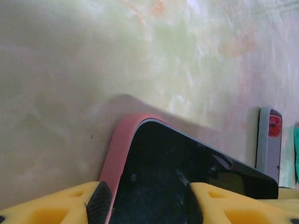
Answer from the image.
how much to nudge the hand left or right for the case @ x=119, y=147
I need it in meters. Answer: 0.012 left
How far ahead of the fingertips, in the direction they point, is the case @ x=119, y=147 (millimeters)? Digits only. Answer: 12
